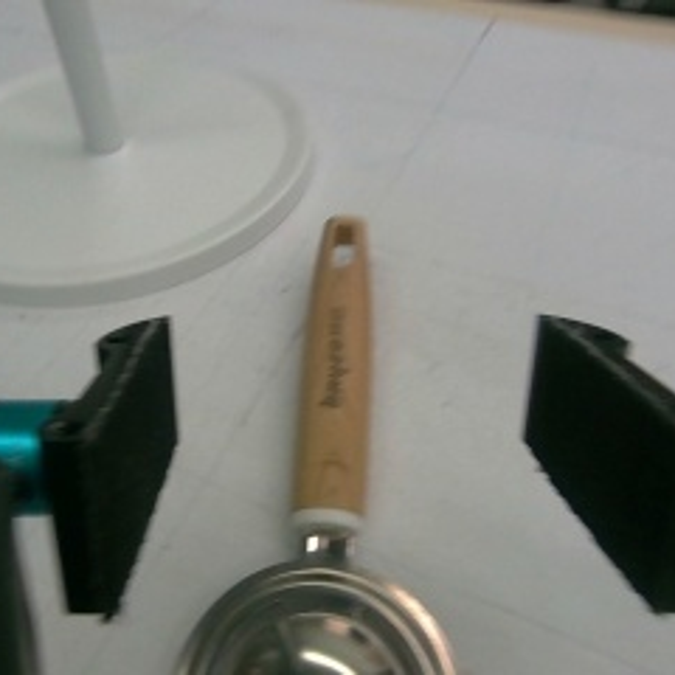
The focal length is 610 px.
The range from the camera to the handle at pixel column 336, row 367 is 195 millimetres.
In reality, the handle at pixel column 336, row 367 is 21 millimetres wide.
